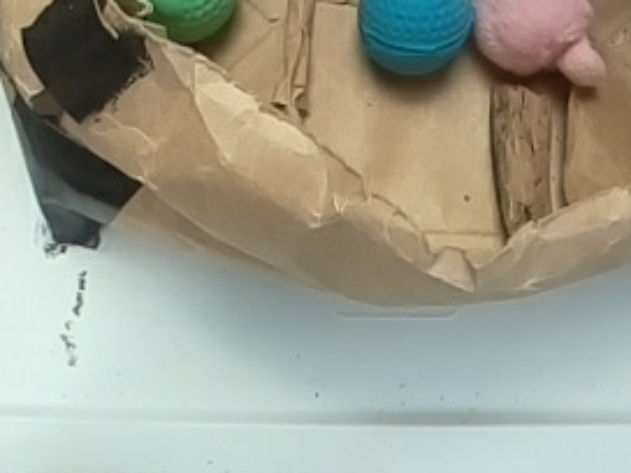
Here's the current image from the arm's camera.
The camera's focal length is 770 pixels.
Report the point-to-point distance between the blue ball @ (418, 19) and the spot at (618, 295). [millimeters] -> 125
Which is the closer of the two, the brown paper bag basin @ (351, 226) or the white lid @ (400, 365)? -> brown paper bag basin
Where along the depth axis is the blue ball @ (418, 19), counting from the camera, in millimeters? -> 270
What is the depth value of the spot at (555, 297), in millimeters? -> 286
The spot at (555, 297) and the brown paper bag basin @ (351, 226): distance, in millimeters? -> 145
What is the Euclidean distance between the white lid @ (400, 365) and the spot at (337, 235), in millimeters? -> 121
